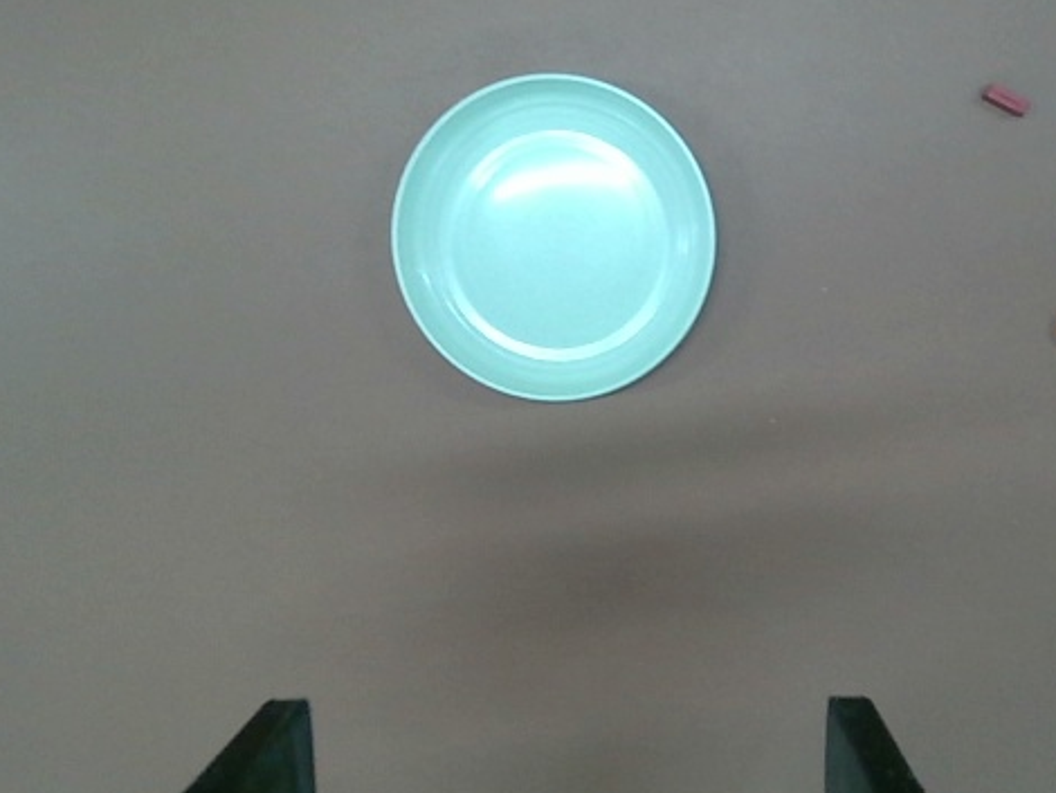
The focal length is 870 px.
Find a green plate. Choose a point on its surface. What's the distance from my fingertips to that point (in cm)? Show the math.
Where the fingertips would meet: at (572, 716), depth ~ 16.4 cm
Green plate: at (556, 237), depth ~ 54.9 cm
Ahead = object depth - fingertip depth = 54.9 - 16.4 = 38.5 cm
Right of the fingertips ~ -3.4 cm
Down from the fingertips ~ -15.7 cm
Distance = sqrt(ahead**2 + right**2 + down**2) = sqrt(38.5**2 + (-3.4)**2 + (-15.7)**2) = 41.7 cm
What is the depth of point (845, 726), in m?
0.14
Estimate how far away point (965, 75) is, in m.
0.53
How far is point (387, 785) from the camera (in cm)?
62.0
